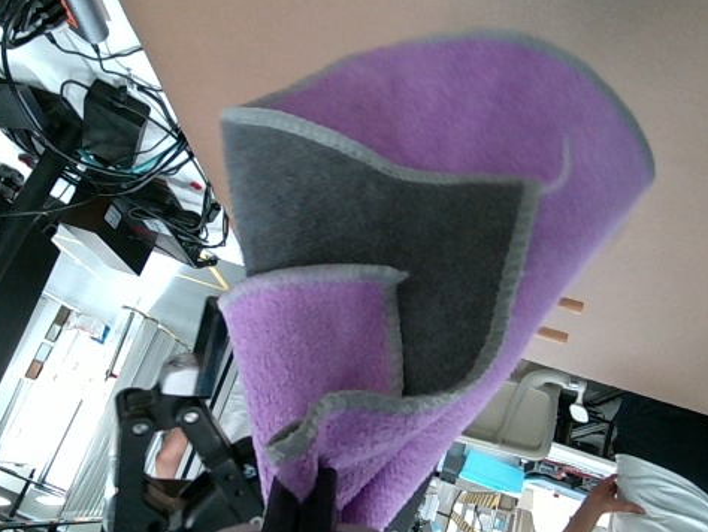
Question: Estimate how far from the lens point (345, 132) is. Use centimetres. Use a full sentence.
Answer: In camera coordinates, point (345, 132) has a depth of 17.6cm.

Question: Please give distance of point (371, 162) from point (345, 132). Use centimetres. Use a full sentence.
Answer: Going straight from point (371, 162) to point (345, 132) covers 1.2cm.

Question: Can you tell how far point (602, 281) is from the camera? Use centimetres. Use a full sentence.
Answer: The camera is separated from point (602, 281) by 76.8cm.

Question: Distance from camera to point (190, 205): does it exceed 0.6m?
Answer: yes

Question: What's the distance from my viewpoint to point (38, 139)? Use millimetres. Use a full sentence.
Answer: Point (38, 139) has a depth from the camera of 914mm.

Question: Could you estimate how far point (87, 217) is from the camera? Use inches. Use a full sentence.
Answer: Point (87, 217) appears at a camera distance of 41.2in.

